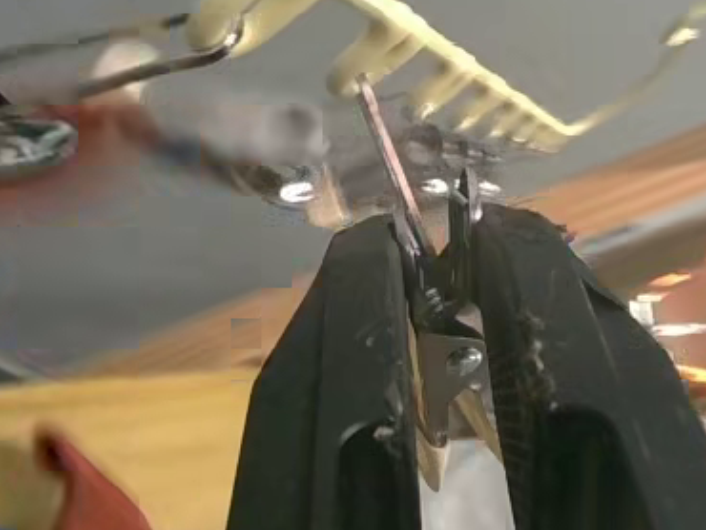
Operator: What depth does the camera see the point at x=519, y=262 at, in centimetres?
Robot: 8.1 centimetres
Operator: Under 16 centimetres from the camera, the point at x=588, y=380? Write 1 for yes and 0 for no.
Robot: 1
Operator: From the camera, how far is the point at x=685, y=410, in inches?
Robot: 2.6 inches
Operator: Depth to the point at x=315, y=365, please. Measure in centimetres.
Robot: 7.4 centimetres
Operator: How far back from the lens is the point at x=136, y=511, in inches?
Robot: 16.4 inches
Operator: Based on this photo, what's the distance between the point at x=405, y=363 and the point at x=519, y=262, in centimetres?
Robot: 1.8 centimetres
